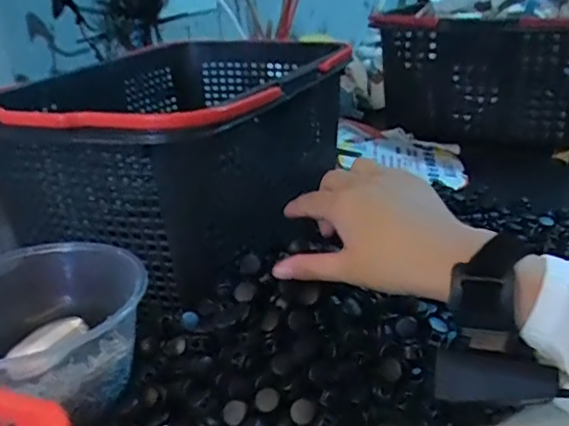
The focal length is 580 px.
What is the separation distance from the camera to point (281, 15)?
1071 mm

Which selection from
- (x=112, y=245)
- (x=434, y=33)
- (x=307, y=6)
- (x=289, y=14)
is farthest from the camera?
(x=307, y=6)

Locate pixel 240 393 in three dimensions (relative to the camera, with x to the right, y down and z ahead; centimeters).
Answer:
(-2.8, 11.4, 36.5)

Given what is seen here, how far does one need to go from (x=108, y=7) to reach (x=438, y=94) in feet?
1.626

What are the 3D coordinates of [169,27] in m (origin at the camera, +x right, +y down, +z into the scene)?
(-0.174, -0.281, 0.879)

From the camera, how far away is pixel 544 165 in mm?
799

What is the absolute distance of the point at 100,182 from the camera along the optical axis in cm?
41.1

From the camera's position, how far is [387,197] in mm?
385

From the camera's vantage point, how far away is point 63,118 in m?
0.377

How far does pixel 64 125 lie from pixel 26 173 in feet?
0.268

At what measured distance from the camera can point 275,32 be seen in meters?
1.082

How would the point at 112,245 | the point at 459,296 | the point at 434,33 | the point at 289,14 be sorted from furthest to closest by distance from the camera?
the point at 289,14 > the point at 434,33 > the point at 112,245 > the point at 459,296

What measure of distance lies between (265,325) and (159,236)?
10.0 centimetres

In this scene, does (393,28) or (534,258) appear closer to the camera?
(534,258)

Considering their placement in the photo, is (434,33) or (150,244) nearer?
(150,244)

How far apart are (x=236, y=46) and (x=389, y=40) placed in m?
0.315

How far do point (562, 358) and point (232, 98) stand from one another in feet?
1.630

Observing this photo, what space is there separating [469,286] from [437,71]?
24.58 inches

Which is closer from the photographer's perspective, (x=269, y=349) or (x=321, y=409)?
(x=321, y=409)

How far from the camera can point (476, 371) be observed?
0.338m

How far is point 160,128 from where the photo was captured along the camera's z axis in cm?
37.6

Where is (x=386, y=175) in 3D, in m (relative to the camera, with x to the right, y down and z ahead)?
(0.069, -0.025, 0.392)

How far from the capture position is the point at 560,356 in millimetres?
327
